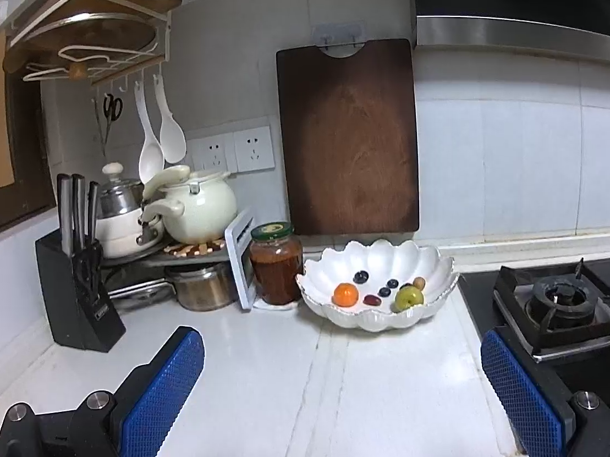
Which direction, left or right, would a camera pan that heads away from the green fruit at (408, 296)?

left

Making a two-panel strip of the knife block at (81, 314) and the green fruit at (408, 296) arranged as they are in the photo, which panel goes on the left, the knife block at (81, 314) or the green fruit at (408, 296)?

the knife block

If every pixel's x were replaced by width minus x, which side would the knife block at (81, 314) land on, right or left?

right

